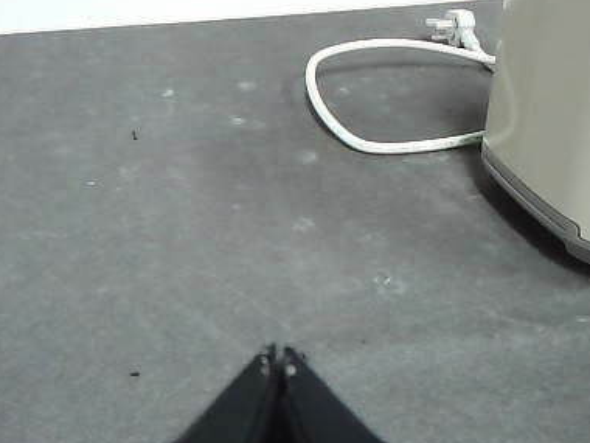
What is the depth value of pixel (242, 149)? Maybe 49.0 centimetres.
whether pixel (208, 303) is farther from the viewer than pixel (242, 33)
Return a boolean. False
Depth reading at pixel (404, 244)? About 38.7 centimetres from the camera.
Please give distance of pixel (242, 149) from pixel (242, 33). Around 26.3 centimetres.
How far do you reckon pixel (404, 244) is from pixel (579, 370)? About 11.5 centimetres.
